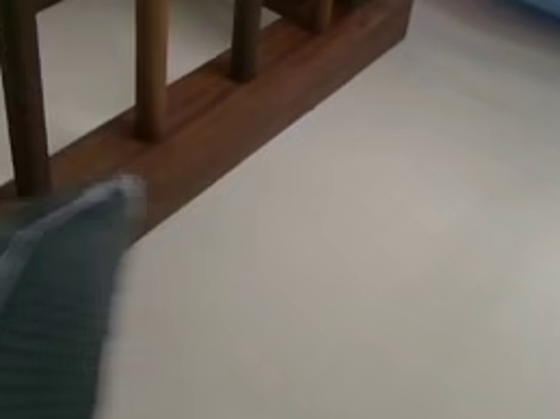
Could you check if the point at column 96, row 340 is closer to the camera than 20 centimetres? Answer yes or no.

Yes

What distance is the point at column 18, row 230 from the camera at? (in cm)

The depth is 8.1 centimetres.

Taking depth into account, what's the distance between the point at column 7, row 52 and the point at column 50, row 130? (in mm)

About 74 millimetres.

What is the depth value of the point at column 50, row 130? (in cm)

Close to 24.4 centimetres.

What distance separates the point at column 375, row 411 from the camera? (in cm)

I'd say 18.7 centimetres.

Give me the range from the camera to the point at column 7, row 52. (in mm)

About 171 millimetres.

